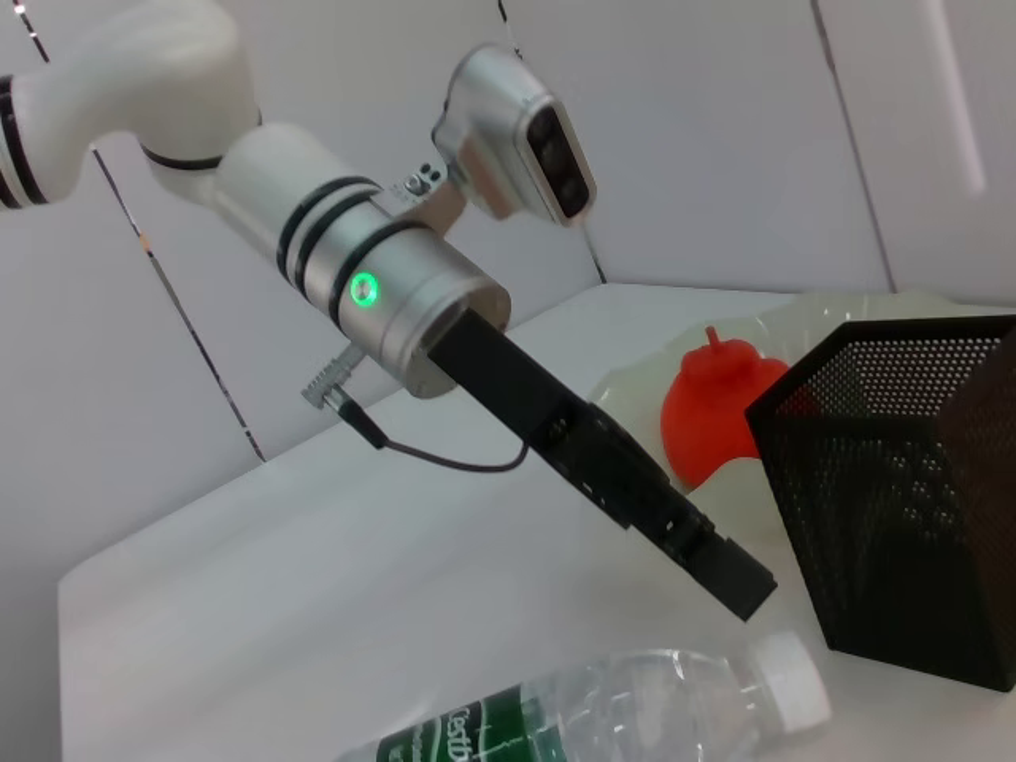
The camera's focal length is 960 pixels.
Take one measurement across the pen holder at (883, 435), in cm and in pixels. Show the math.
True size ≈ 13.0 cm
Opposite edges: (881, 323), (881, 661)
Apparent size = 661 − 323 = 338 px
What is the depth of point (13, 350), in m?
0.82
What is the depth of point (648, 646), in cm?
43.3
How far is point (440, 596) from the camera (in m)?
0.55
